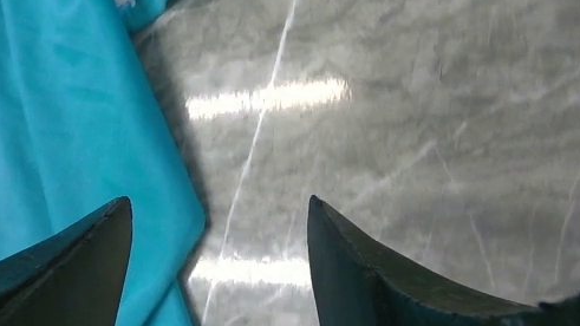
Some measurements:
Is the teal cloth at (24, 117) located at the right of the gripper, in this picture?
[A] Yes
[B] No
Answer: B
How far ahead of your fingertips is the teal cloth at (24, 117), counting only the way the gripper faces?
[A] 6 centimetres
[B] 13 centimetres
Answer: B
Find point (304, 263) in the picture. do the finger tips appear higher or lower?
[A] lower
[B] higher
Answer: B
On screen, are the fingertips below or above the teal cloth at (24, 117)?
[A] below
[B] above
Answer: A
